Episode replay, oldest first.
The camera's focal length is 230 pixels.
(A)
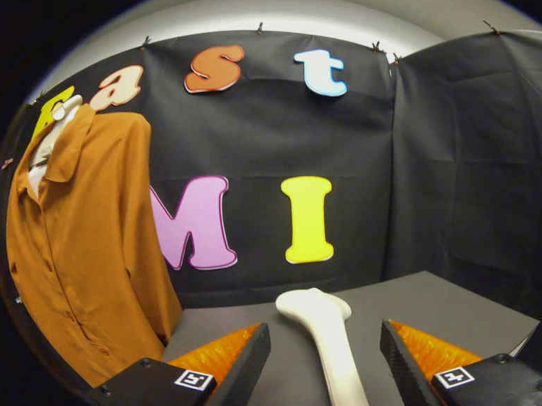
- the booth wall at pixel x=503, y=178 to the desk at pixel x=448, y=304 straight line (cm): 54.8
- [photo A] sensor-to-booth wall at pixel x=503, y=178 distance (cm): 42.5
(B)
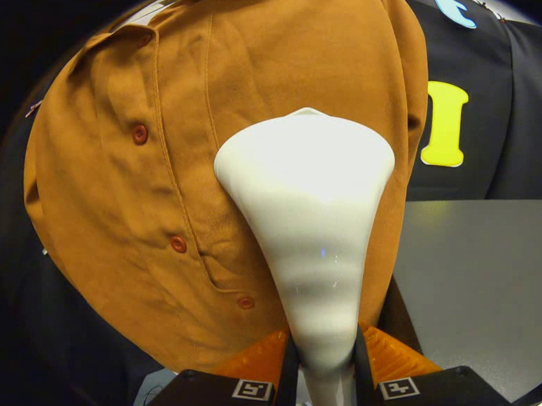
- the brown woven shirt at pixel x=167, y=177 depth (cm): 14.9
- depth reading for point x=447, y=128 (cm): 51.5
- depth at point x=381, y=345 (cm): 8.4
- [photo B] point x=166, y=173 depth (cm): 14.8
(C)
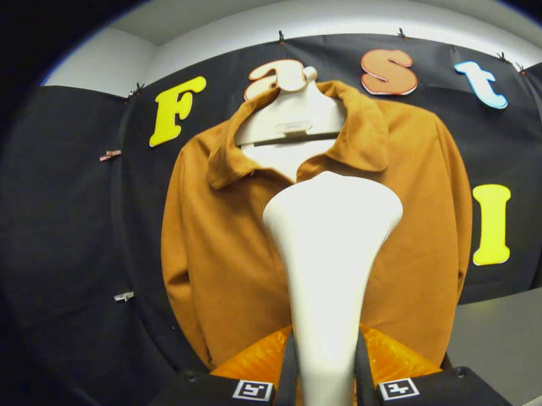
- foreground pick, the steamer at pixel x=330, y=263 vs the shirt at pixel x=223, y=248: steamer
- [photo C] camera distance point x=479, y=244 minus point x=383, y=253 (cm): 29.3
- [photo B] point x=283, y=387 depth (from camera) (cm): 6.0
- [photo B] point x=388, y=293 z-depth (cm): 16.2
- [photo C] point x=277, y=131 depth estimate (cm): 28.3
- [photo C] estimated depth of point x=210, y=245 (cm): 29.1
